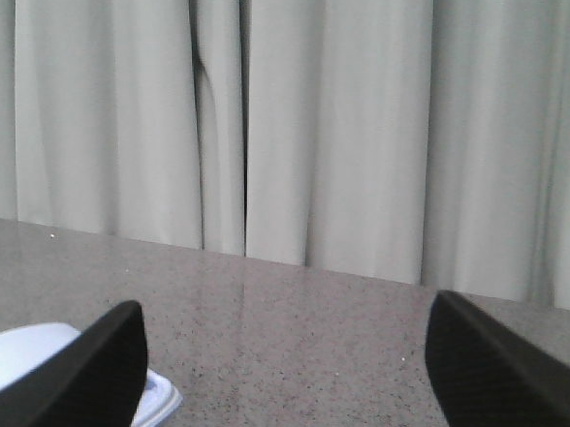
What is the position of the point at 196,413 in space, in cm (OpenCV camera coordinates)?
(-7.1, 16.0, 38.5)

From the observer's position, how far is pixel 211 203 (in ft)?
2.463

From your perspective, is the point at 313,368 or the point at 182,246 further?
the point at 182,246

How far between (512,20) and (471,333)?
592mm

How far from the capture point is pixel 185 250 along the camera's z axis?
2.474 ft

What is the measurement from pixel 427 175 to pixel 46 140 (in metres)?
0.606

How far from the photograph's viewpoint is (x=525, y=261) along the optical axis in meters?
0.629

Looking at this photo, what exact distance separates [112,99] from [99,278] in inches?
12.52

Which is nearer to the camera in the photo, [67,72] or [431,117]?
[431,117]

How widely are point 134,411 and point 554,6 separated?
65.4 centimetres

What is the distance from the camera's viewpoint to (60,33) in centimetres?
74.1

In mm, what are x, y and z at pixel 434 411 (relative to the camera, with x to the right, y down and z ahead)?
(125, 165, 403)

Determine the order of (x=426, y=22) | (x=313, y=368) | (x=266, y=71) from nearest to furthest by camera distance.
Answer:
(x=313, y=368) < (x=426, y=22) < (x=266, y=71)

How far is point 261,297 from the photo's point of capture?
1.963 feet

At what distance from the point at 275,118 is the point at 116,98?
29.4cm

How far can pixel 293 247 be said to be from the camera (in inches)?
28.13

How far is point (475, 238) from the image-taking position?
633 mm

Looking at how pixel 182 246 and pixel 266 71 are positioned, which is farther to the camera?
pixel 182 246

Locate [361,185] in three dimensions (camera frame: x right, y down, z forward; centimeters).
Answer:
(11.0, -4.1, 68.1)

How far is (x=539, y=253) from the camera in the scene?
63.4cm

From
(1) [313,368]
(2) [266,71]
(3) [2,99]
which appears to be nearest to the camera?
(1) [313,368]

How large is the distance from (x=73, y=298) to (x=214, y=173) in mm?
273

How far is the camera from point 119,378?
97 millimetres
